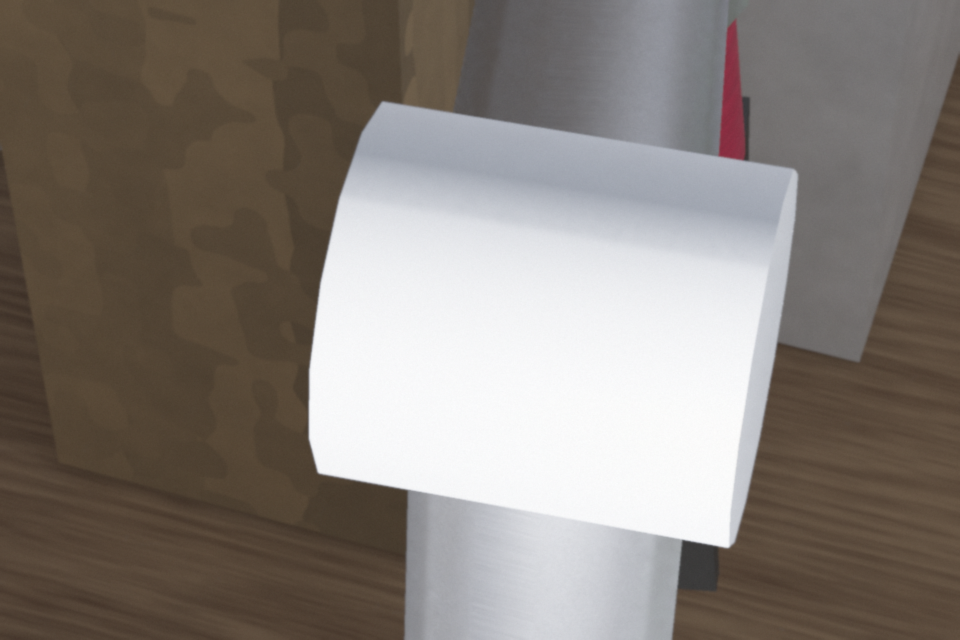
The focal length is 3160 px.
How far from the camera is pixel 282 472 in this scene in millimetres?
2092

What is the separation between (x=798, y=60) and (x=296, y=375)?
0.38m

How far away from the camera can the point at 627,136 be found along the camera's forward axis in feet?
1.85

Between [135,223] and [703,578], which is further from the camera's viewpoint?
[135,223]

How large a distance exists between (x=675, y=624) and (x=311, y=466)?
0.26 meters

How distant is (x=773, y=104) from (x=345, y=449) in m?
1.53

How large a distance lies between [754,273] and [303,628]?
158.9 centimetres

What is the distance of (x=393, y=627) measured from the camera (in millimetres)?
2088

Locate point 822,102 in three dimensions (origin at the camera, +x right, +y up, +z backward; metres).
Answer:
(0.221, 0.140, -2.038)

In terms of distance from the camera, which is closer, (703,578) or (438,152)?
(438,152)

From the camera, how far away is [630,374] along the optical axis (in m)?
0.52

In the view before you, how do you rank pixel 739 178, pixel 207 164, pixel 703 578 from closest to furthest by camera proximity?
pixel 739 178 < pixel 703 578 < pixel 207 164

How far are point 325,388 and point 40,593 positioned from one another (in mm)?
1605

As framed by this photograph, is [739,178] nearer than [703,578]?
Yes

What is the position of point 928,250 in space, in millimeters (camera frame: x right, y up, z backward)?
(325, 50, -2292)

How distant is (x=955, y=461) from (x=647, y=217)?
1674 mm

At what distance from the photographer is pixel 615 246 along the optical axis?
1.720 ft

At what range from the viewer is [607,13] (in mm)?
596

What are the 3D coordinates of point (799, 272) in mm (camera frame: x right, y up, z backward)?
(219, 33, -2170)

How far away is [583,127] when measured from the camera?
22.12 inches

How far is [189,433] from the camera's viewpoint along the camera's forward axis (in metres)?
2.09

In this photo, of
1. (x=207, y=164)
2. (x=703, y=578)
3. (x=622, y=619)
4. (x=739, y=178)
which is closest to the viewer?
(x=739, y=178)

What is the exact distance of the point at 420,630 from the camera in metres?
0.59
